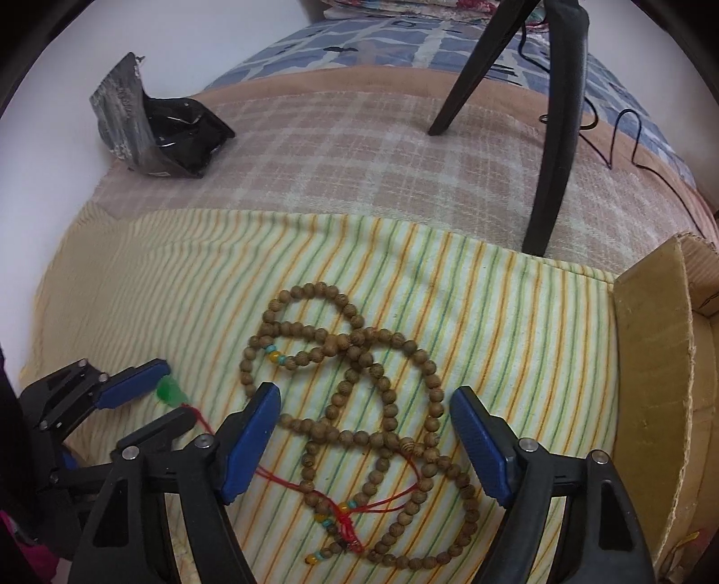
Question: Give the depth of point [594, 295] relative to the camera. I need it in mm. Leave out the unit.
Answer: 119

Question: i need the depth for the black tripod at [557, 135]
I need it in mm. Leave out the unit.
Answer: 86

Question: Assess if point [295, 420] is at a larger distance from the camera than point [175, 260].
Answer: No.

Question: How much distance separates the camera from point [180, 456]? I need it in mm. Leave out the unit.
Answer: 62

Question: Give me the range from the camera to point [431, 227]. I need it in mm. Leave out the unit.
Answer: 149

